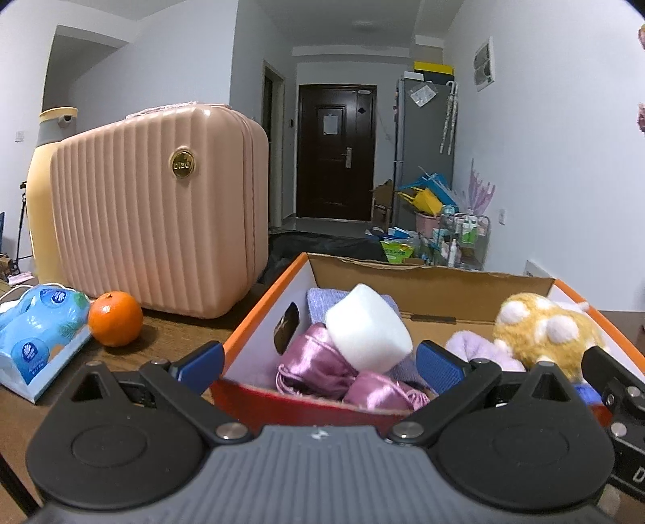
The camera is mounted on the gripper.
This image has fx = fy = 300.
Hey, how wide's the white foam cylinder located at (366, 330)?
About 5.5 cm
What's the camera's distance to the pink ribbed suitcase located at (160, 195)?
About 26.4 cm
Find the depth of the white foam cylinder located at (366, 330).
About 18.3 cm
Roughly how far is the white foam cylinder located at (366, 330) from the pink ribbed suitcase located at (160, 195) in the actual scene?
About 23.3 cm
